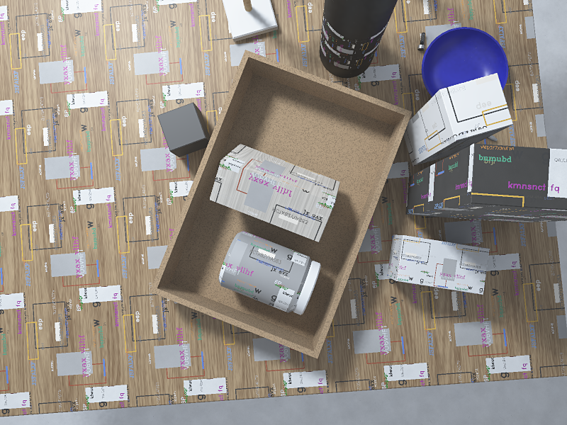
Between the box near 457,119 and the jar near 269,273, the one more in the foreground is the box.
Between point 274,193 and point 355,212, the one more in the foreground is point 274,193.
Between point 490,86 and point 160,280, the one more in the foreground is point 490,86.
